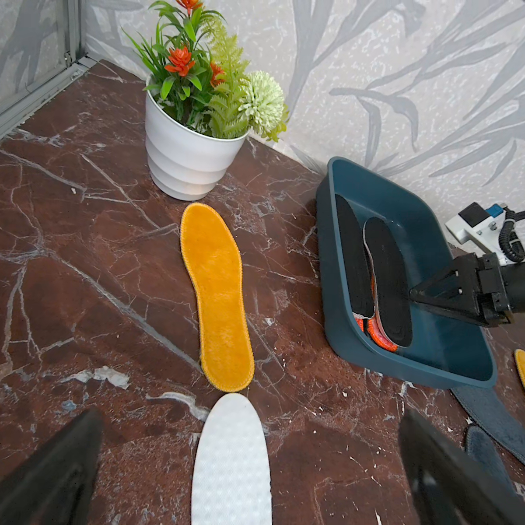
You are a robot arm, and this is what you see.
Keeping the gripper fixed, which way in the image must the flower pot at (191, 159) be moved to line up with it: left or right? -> Right.
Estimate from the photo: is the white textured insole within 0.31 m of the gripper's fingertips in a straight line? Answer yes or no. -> Yes.
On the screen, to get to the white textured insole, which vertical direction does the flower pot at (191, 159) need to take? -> Down.
